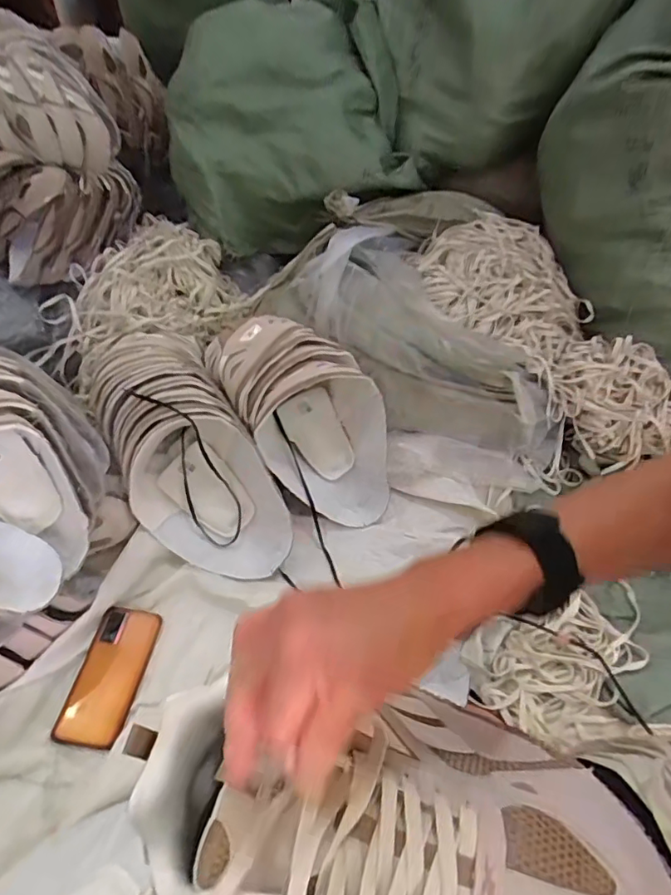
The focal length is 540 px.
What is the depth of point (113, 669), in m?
0.664
